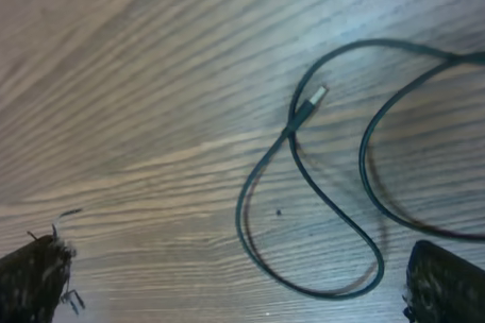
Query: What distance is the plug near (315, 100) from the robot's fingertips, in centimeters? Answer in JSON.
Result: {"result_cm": 13.0}
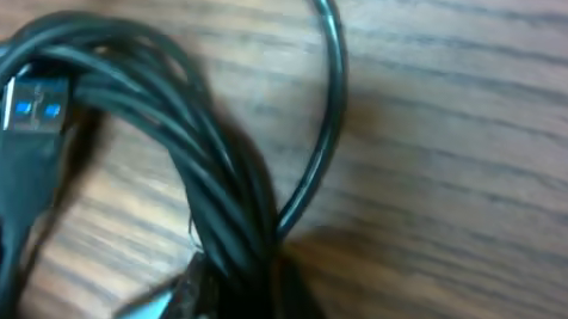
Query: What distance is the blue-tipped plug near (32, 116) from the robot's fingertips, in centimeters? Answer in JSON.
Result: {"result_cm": 7.0}
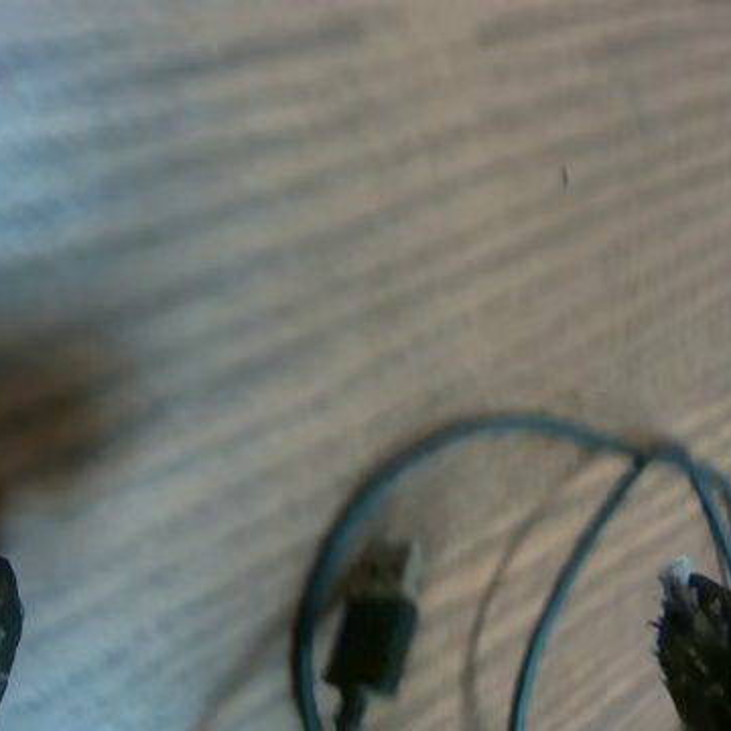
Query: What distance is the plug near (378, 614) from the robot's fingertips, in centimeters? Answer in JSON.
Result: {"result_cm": 3.6}
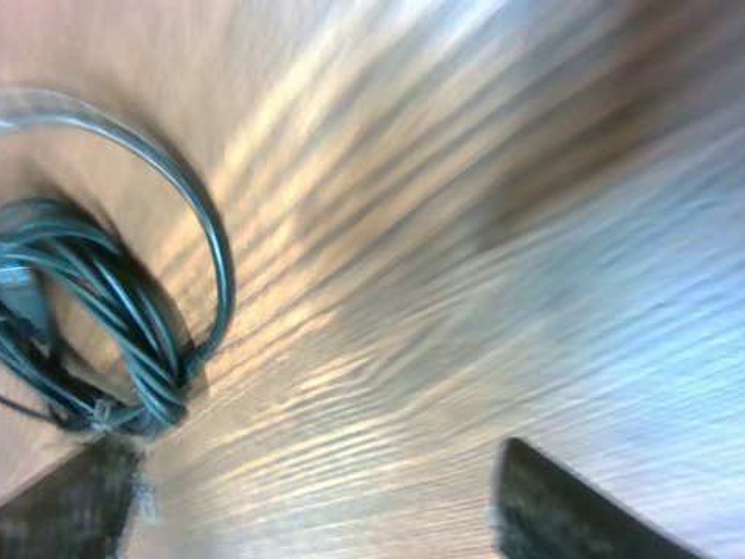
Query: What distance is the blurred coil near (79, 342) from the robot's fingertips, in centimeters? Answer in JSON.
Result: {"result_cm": 18.0}
